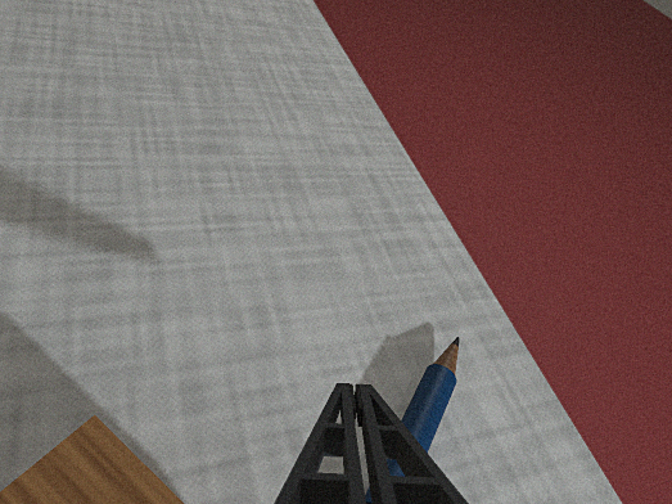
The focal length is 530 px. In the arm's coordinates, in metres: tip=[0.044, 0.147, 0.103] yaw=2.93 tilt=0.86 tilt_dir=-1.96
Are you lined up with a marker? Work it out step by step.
Marker: pixel (427, 405)
Going straight down, the gripper lands at: (311, 464)
Offset right in the image ≈ 0.039 m
Offset up in the image ≈ 0.021 m
Image right, in the arm's axes = (cos(yaw), sin(yaw)) = (cos(2.93), sin(2.93)) = (-0.978, 0.210)
Image up, in the arm's axes = (-sin(yaw), cos(yaw)) = (-0.210, -0.978)
Move = offset right * image right + offset up * image up = 0.039 * (-0.978, 0.210) + 0.021 * (-0.210, -0.978) = (-0.043, -0.012) m
Target = tip + move = (0.044, 0.147) + (-0.043, -0.012) = (0.001, 0.135) m
Distance to move = sqrt((-0.043)^2 + (-0.012)^2) = 0.045 m
Lined up (within 0.02 m)? 0.045 >= 0.02, so no
